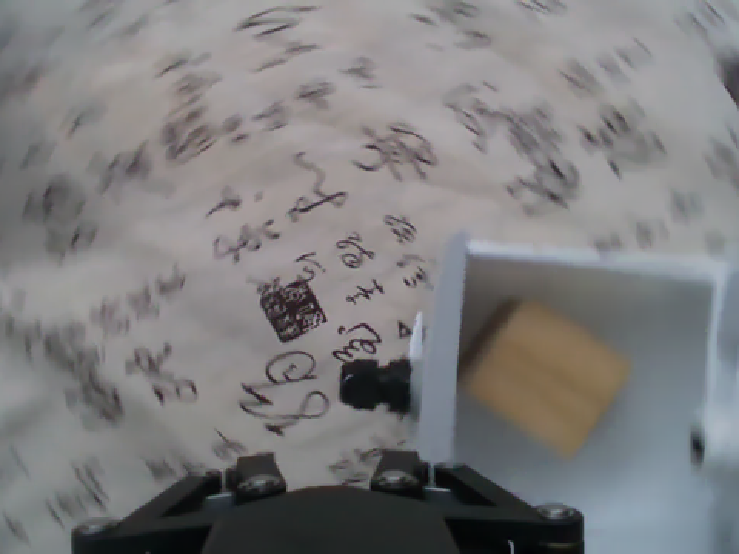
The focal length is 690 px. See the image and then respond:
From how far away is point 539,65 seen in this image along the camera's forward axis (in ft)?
1.361

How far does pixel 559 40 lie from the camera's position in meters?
0.416

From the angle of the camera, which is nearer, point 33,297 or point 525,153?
point 33,297

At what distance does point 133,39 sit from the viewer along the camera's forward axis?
1.320 ft

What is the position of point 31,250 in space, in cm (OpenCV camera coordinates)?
(-19.5, -1.6, 39.4)

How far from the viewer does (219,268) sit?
15.77 inches

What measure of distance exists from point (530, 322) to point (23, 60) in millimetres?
322

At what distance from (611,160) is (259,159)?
207mm

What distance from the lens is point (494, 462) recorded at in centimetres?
39.9

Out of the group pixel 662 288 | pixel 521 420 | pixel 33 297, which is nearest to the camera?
pixel 521 420

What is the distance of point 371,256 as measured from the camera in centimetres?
40.7

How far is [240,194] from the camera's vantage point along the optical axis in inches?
15.90

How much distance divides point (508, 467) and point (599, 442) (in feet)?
0.177

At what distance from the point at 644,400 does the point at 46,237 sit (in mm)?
356

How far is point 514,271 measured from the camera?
0.405 metres

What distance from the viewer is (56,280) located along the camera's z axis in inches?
15.55

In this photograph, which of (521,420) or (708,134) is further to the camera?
(708,134)

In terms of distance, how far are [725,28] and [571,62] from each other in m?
0.095

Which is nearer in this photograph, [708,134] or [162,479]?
[162,479]

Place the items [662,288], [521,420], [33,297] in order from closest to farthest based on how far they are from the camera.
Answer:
[521,420] → [33,297] → [662,288]

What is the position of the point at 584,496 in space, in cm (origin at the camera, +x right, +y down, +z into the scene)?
(12.1, 12.4, 40.2)

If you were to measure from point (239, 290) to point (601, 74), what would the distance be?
0.247 m

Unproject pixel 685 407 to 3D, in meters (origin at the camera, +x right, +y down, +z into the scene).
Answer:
(0.181, 0.074, 0.409)
